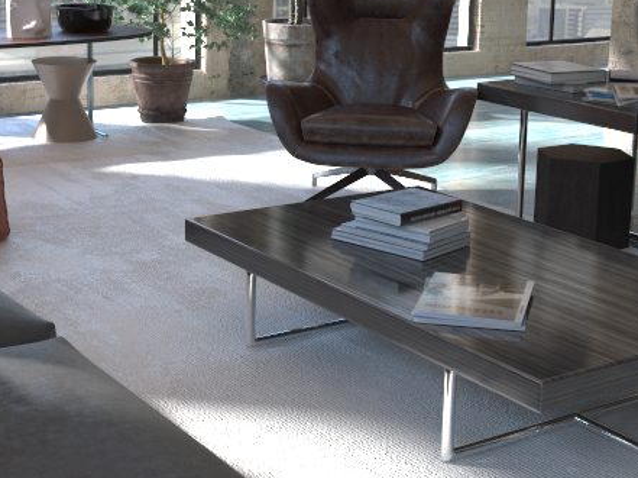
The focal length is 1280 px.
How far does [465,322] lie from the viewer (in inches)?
117

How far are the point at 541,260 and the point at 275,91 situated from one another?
67.4 inches

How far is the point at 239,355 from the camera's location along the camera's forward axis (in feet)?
11.8

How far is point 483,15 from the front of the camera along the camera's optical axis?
9.07 meters

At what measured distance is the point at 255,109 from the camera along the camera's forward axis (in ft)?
24.7

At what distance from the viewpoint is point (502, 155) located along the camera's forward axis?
6413 mm

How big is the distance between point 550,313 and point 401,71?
8.37 ft

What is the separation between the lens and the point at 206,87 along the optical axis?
7.88 m

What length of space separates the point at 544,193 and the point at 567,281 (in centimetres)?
147

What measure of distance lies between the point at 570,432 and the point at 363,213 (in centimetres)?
83

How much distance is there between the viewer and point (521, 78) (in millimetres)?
4905

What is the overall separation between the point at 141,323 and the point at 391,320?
1.05m

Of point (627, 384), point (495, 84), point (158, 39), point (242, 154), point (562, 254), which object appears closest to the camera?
point (627, 384)

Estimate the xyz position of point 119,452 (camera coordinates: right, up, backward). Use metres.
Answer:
(-0.33, -0.35, -2.13)

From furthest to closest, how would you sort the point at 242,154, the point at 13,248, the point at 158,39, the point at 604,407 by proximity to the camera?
the point at 158,39 → the point at 242,154 → the point at 13,248 → the point at 604,407

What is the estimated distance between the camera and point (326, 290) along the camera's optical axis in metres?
3.26

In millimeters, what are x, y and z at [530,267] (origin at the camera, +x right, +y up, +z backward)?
(561, -73, -3442)

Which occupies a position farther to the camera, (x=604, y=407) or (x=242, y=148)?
(x=242, y=148)

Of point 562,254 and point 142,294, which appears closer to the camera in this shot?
point 562,254

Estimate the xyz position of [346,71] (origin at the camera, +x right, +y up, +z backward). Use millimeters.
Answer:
(119, 719, -5483)

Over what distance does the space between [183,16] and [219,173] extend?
7.37ft

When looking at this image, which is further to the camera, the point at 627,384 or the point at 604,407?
the point at 604,407

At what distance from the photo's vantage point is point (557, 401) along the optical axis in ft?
8.86
